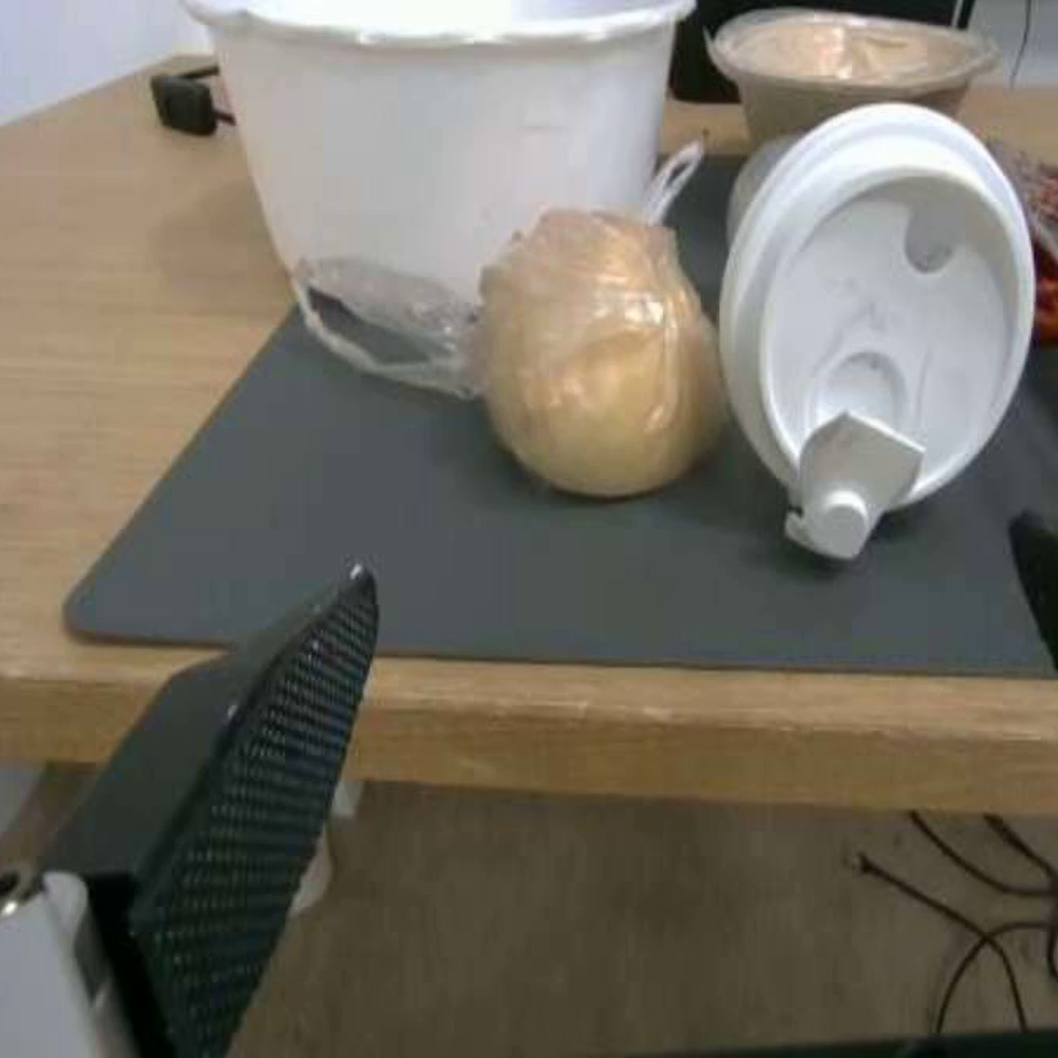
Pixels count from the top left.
Q: Do you know how wide the lidded cup is?
A: 86 mm.
